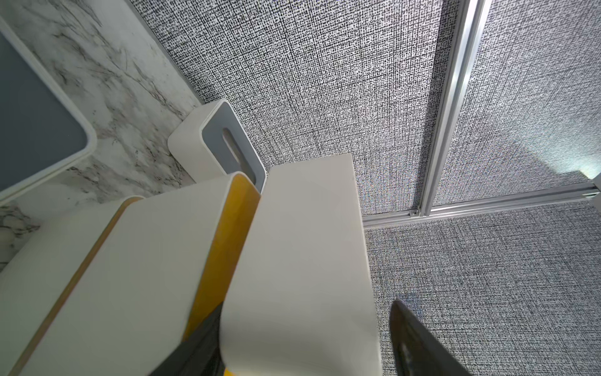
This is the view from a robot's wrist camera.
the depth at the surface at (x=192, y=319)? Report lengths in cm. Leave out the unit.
8.7
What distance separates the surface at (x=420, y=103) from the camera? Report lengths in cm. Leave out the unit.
44.2
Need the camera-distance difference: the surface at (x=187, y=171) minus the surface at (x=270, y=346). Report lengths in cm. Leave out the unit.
26.1
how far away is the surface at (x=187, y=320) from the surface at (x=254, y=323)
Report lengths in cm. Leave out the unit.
3.4
